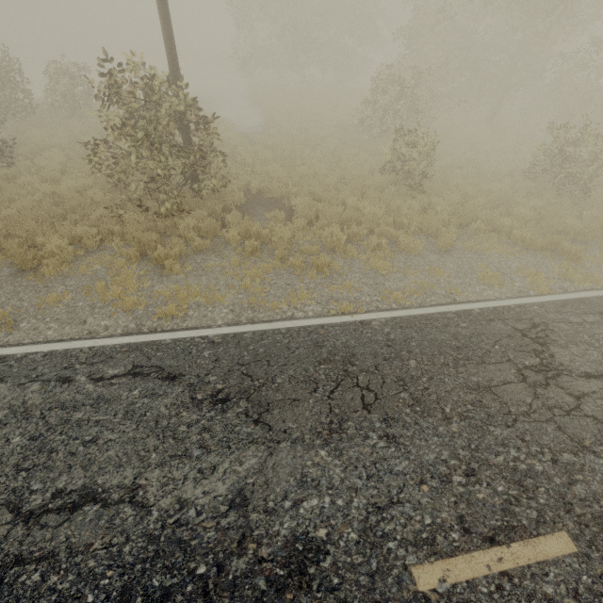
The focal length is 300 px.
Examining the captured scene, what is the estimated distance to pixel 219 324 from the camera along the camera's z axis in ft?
18.3

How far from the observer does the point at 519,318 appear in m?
5.81

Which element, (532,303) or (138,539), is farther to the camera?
(532,303)

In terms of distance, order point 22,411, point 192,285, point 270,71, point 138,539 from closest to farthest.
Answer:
point 138,539
point 22,411
point 192,285
point 270,71

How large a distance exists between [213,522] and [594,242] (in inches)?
454

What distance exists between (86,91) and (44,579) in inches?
873

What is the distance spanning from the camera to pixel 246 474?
138 inches

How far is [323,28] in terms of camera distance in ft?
78.1

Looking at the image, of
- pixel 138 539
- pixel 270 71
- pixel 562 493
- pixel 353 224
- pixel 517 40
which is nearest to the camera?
pixel 138 539

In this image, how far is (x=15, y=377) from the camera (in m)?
4.42

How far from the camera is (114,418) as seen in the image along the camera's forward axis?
3.97 metres

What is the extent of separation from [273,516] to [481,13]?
26.2 metres

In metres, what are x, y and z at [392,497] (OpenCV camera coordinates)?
(1.02, 2.20, 3.39)

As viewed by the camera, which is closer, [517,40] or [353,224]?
[353,224]

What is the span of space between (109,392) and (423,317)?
17.6 feet

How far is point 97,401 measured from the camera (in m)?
4.15

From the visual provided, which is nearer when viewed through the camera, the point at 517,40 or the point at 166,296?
the point at 166,296

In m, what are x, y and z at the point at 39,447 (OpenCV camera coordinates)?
(-3.19, 1.77, 3.66)

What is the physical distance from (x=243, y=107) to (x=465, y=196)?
19.5 m

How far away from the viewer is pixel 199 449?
12.1 ft

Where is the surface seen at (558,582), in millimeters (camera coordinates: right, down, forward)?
(2468, 2704, 2898)

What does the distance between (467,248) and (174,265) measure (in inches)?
295

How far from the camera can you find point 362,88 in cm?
2917
